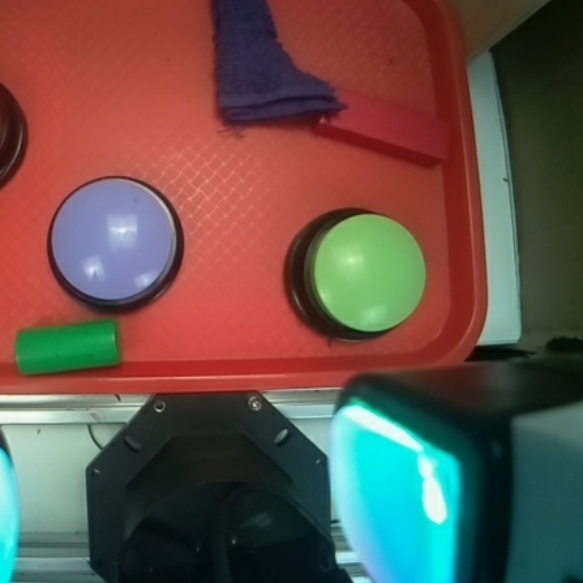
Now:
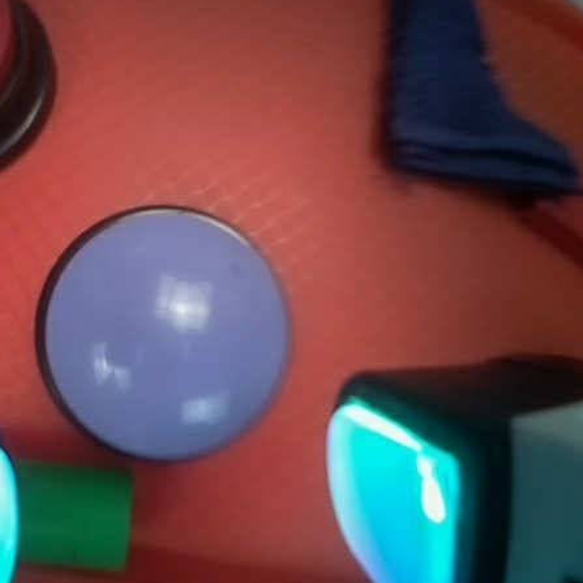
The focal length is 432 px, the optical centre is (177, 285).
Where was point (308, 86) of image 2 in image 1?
[170, 87]
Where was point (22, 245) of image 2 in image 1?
[31, 218]
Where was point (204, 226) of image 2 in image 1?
[118, 184]
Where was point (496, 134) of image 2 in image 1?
[280, 89]
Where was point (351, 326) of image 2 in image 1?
[222, 220]
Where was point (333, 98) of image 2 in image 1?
[186, 90]
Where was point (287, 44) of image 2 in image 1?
[153, 64]
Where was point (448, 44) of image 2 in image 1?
[247, 38]
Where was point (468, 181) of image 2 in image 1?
[278, 119]
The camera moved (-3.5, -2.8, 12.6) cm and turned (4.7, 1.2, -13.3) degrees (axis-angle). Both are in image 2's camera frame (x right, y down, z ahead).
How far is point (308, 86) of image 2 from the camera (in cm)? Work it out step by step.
Same point in image 1: (170, 87)
Lens distortion: small
With the camera's turn undone = (170, 87) rotated by (-4.7, -1.2, 13.3) degrees = (202, 131)
Shift in x = 202 - 308 = -106 px
Pixels from centre = 202 - 177 = 25 px
Depth = (focal length · move right - pixels from centre · move ahead) / shift = (432 · (-3.5) - 25 · 12.6) / (-106) = (-1512 - 315) / (-106) = -1827 / (-106) = 17.2 cm
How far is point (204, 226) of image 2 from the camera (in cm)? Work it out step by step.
Same point in image 1: (118, 184)
Lens distortion: small
With the camera's turn undone = (118, 184) rotated by (-4.7, -1.2, 13.3) degrees = (130, 209)
Shift in x = 130 - 204 = -74 px
Pixels from centre = 130 - 177 = -47 px
Depth = (focal length · move right - pixels from centre · move ahead) / shift = (432 · (-3.5) - (-47) · 12.6) / (-74) = (-1512 - (-592.2)) / (-74) = -919.8 / (-74) = 12.4 cm
